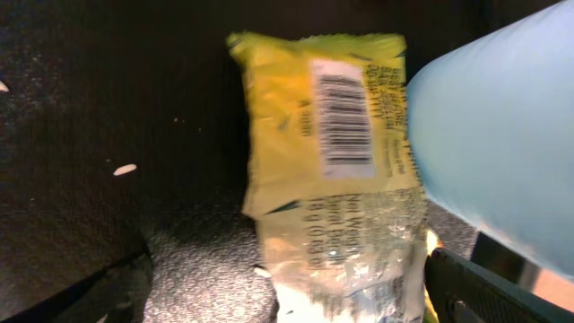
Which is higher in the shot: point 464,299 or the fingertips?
In the shot, the fingertips appear higher than point 464,299.

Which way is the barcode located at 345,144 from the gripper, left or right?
Pretty sure it's right.

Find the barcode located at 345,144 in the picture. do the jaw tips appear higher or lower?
In the picture, the jaw tips appear lower than the barcode located at 345,144.

